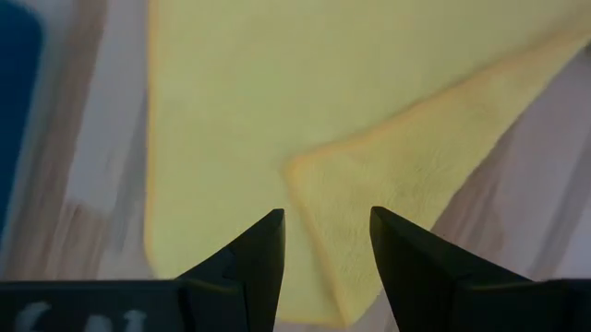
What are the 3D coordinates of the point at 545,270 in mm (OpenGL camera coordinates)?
(177, -72, -211)

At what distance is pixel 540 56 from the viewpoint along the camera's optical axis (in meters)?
0.200

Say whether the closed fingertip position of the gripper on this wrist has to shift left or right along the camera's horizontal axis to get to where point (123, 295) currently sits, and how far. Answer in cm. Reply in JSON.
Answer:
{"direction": "left", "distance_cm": 3.1}

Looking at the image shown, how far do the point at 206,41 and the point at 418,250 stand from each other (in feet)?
0.684

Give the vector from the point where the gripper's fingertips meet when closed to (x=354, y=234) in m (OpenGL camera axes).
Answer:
(0.030, -0.028, -0.108)

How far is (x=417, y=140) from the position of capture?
210mm

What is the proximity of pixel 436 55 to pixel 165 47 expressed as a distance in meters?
0.195

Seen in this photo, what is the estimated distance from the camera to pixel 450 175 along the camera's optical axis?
209 mm

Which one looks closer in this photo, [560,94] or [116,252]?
[560,94]

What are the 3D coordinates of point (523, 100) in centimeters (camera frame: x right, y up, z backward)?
(15.5, 4.8, -20.3)

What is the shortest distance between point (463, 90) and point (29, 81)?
32.3 centimetres

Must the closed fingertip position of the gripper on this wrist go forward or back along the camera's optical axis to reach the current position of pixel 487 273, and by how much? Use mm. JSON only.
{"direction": "back", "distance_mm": 50}

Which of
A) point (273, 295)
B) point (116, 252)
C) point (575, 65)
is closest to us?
point (273, 295)

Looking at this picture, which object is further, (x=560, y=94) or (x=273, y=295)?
(x=560, y=94)

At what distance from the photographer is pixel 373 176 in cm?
21.4

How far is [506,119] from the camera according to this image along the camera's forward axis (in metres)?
0.205

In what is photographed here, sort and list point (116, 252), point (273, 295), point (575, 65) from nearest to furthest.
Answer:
point (273, 295)
point (575, 65)
point (116, 252)

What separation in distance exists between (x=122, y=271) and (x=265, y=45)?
8.29 inches

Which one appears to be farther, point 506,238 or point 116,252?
point 116,252

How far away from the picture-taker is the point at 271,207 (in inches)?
8.81

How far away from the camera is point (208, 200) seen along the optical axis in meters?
0.227

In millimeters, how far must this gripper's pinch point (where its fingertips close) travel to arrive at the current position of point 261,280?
46

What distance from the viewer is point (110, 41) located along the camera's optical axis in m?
0.225

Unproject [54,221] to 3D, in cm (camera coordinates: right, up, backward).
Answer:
(-20.0, -4.3, -24.3)

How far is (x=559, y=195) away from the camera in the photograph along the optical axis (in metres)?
0.207

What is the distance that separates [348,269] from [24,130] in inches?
10.96

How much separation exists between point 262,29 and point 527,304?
217mm
